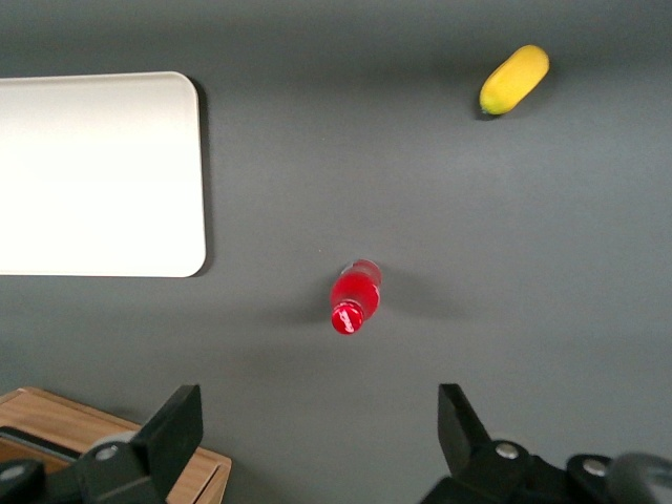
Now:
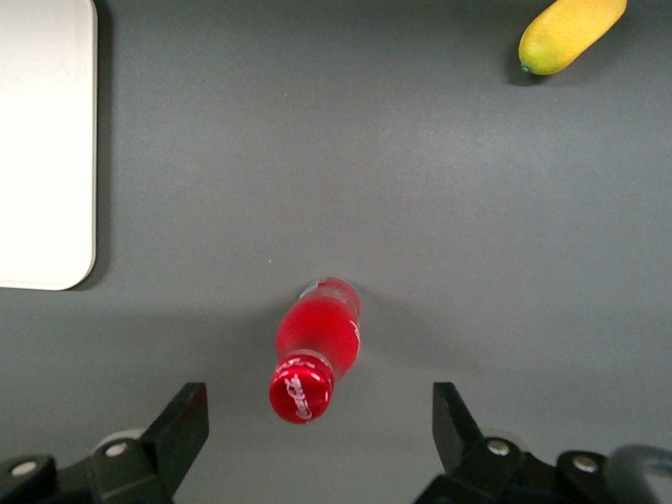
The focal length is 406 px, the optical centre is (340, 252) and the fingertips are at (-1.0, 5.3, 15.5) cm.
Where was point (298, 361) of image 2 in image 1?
[345, 304]
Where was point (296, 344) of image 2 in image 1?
[343, 296]
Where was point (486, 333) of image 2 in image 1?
[471, 292]
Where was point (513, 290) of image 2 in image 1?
[488, 262]
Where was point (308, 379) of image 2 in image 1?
[351, 312]
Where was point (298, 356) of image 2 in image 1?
[344, 301]
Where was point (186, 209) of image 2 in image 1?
[262, 219]
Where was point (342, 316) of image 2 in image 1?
[368, 282]
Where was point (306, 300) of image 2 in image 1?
[345, 274]
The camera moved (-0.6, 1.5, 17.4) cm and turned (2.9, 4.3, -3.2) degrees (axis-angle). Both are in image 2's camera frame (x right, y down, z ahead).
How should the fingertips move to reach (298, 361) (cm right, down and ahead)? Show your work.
Same point in image 1: (345, 304)
Lens distortion: small
Corrected for the turn = (345, 304) rotated by (-2.9, -4.3, 3.2) degrees = (311, 325)
Disparity in y = 325 − 361 = -36 px
Pixels from centre = 325 − 252 = 73 px
Depth = (focal length × move down − pixels from centre × move ahead) / disparity = (406 × 1.5 − 73 × 17.4) / (-36) = (609 − 1270.2) / (-36) = -661.2 / (-36) = 18.4 cm
Right of the camera = (x − centre x) × depth / focal length = (298 − 340) × 18.4 / 406 = -1.9 cm
Down from the camera = (y − centre y) × depth / focal length = (361 − 252) × 18.4 / 406 = 4.9 cm
From the fingertips = (right, down, depth) − fingertips = (-1.9, 4.9, 18.4) − (-1.0, 5.3, 15.5) = (-0.9, -0.4, 2.9) cm
Between the fingers? no
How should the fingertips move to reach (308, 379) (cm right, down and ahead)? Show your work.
Same point in image 1: (351, 312)
Lens distortion: small
Corrected for the turn = (351, 312) rotated by (-2.9, -4.3, 3.2) degrees = (317, 333)
Disparity in y = 333 − 379 = -46 px
Pixels from centre = 333 − 252 = 81 px
Depth = (focal length × move down − pixels from centre × move ahead) / disparity = (406 × 1.5 − 81 × 17.4) / (-46) = (609 − 1409.4) / (-46) = -800.4 / (-46) = 17.4 cm
Right of the camera = (x − centre x) × depth / focal length = (308 − 340) × 17.4 / 406 = -1.4 cm
Down from the camera = (y − centre y) × depth / focal length = (379 − 252) × 17.4 / 406 = 5.4 cm
From the fingertips = (right, down, depth) − fingertips = (-1.4, 5.4, 17.4) − (-1.0, 5.3, 15.5) = (-0.4, 0.1, 1.9) cm
Between the fingers? no
